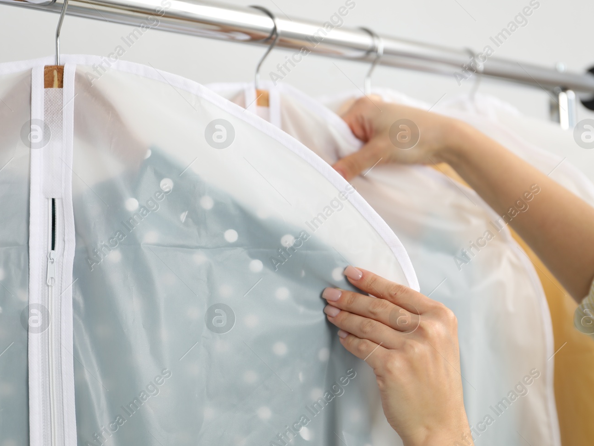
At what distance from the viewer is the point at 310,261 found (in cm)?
55

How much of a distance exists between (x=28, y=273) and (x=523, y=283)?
0.59 m

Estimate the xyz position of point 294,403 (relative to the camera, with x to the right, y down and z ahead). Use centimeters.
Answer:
(0, 18, 54)

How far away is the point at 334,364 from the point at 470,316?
0.21 m

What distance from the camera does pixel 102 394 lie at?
1.58 feet

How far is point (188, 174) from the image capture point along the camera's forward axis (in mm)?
510

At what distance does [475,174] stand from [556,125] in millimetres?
258

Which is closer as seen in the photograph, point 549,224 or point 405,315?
point 405,315

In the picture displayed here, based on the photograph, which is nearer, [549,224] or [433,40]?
[549,224]

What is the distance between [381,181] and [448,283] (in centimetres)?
16

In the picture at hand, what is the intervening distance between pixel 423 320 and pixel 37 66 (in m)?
0.42

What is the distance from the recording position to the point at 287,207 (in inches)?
21.2

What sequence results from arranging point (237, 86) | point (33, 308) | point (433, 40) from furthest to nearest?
point (433, 40)
point (237, 86)
point (33, 308)

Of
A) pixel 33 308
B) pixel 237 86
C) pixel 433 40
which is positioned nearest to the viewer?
pixel 33 308

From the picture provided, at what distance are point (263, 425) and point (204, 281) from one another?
15cm

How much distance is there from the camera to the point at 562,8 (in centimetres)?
131

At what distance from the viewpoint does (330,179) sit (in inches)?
21.3

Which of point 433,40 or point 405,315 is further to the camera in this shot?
point 433,40

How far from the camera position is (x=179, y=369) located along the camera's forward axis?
50 centimetres

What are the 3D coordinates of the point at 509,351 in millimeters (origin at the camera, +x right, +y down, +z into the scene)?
(277, 168, 695)

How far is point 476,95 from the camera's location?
851 mm

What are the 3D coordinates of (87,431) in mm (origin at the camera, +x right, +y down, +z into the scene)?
(-182, 182, 475)

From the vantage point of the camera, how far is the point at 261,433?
527mm
